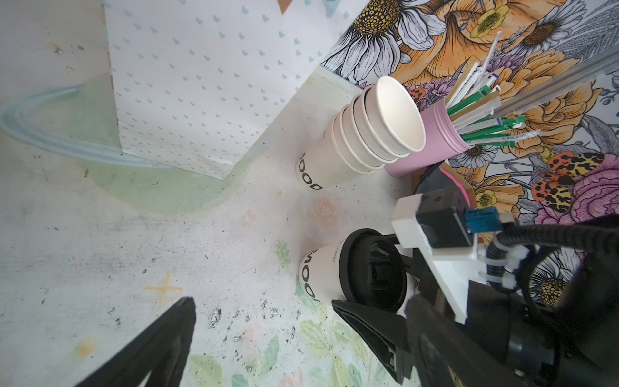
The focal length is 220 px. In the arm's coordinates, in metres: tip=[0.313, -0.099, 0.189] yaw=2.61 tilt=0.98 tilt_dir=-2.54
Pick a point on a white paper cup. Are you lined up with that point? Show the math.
White paper cup: at (359, 148)
Spot straight below the gripper: (214, 293)
Gap right in the image ≈ 0.120 m
Gap up in the image ≈ 0.147 m
Image right, in the arm's axes = (cos(yaw), sin(yaw)) = (cos(2.61), sin(2.61)) = (-0.862, 0.507)
Image up, in the arm's axes = (-sin(yaw), cos(yaw)) = (-0.507, -0.862)
Move = gap right · image right + gap up · image up = 0.120 · (-0.862, 0.507) + 0.147 · (-0.507, -0.862) = (-0.178, -0.066) m
New position = tip + move = (0.313, -0.099) + (-0.178, -0.066) = (0.135, -0.165) m
Length of the move = √((-0.178)² + (-0.066)²) = 0.190 m
Lined up (within 0.02 m)? 0.190 ≥ 0.02, so no
